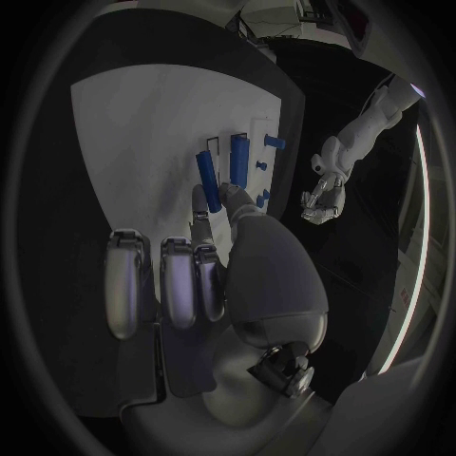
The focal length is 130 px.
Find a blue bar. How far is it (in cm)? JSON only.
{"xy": [239, 146], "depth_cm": 14.6}
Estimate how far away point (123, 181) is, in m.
0.084
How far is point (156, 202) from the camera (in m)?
0.117
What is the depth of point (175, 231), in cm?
14.9
